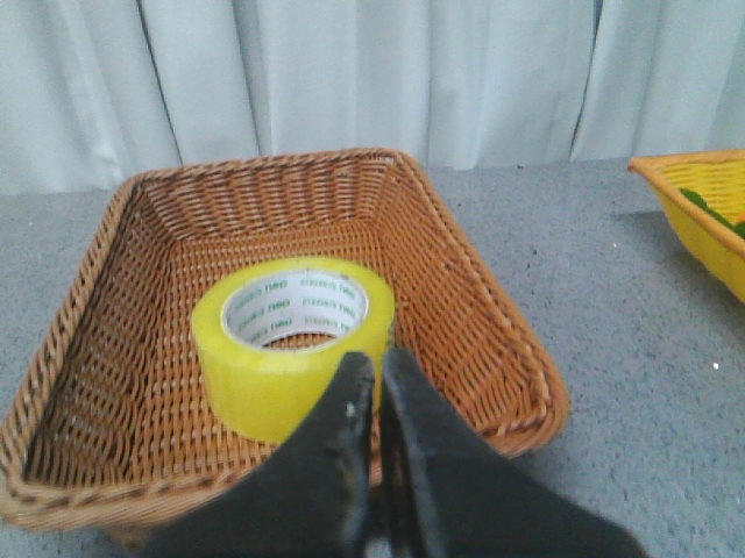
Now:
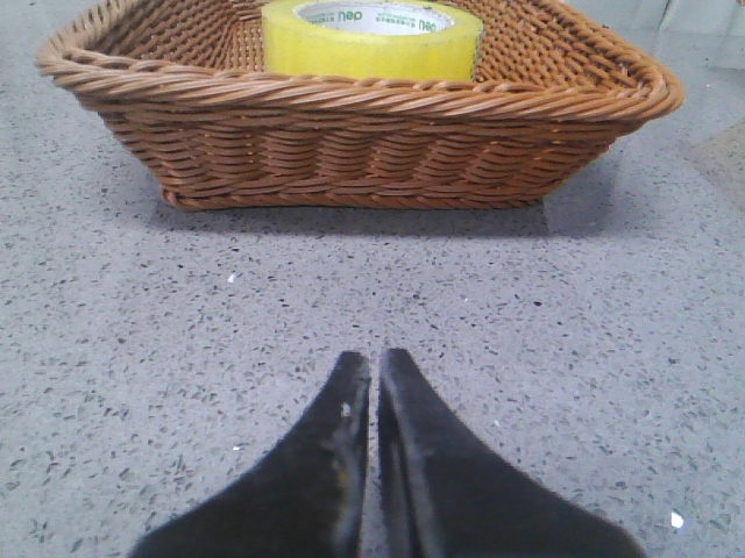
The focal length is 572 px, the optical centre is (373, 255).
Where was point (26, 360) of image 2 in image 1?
out of view
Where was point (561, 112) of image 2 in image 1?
hidden
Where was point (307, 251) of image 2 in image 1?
out of view
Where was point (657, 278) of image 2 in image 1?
out of view
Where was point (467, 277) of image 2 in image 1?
out of view
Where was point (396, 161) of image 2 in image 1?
hidden
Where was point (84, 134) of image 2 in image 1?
hidden
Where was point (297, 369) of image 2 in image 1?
out of view
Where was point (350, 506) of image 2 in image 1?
on the gripper
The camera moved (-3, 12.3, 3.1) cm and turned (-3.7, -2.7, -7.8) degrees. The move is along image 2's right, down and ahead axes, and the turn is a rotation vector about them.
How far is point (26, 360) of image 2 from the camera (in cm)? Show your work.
Same point in image 1: out of view, so can't triangulate
Depth ≈ 17.5 cm
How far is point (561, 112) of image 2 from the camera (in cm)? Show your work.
Same point in image 1: hidden, so can't triangulate
Depth ≈ 20.2 cm
